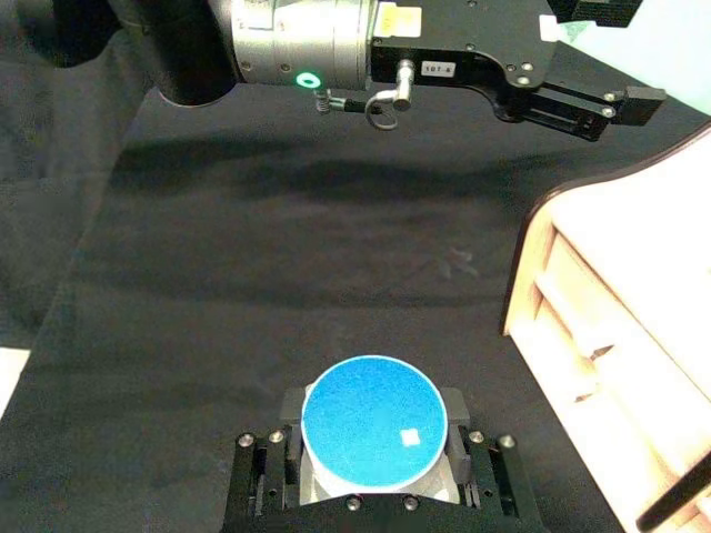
**Could you estimate how far point (291,431) is from the camera? Round it. Write numbers in words.**
Six inches.

**Could you estimate how far point (449,208) is from the camera? Round it. Write numbers in words.**
Fourteen inches.

**Could you estimate how far point (146,441) is from the camera? Round it. Write numbers in words.**
Nine inches.

**Could you estimate how far point (523,61) is from the camera? Round it. Write numbers in words.**
Nine inches.

**Could you estimate how far point (508,373) is from the camera? Round it. Write numbers in words.**
Nine inches.

**Could you estimate how far point (572,415) is from the camera? Round it. Write numbers in words.**
Eight inches.

